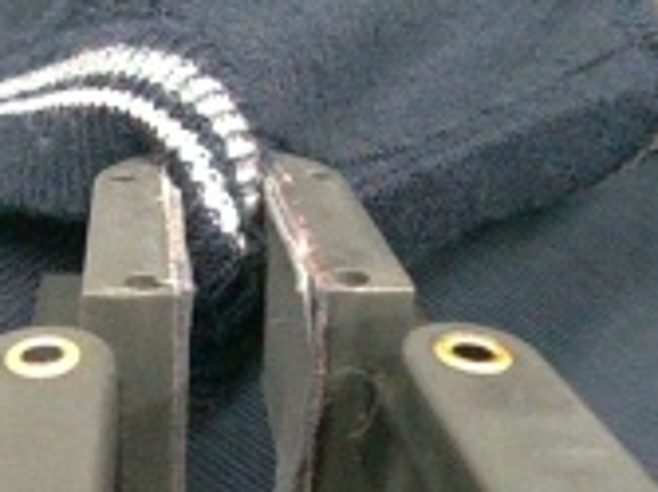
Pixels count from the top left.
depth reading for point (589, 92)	6.8 inches
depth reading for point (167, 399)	3.5 inches
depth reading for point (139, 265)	3.6 inches
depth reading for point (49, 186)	5.3 inches
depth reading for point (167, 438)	3.5 inches
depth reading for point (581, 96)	6.8 inches
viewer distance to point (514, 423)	2.9 inches
